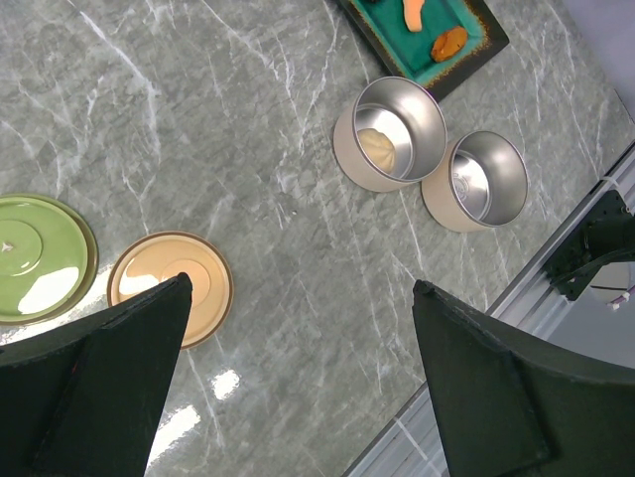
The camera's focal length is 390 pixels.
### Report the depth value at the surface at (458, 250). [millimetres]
roughly 499 millimetres

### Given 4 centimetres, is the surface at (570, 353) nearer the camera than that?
no

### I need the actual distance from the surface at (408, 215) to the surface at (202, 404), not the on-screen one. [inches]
roughly 12.3 inches

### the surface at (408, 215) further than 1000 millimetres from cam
no

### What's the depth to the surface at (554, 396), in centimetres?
roughly 6.1 centimetres

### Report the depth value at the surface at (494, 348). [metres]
roughly 0.083 metres

